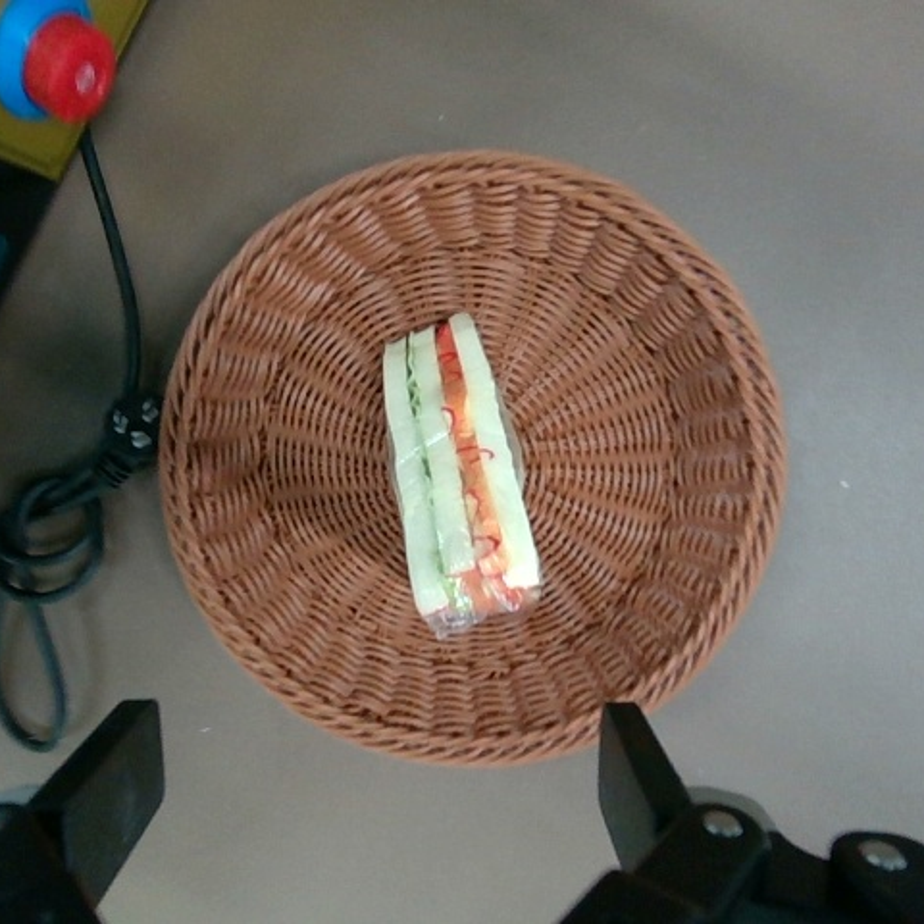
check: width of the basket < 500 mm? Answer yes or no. yes
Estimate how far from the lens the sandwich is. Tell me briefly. Somewhere near 307 mm.
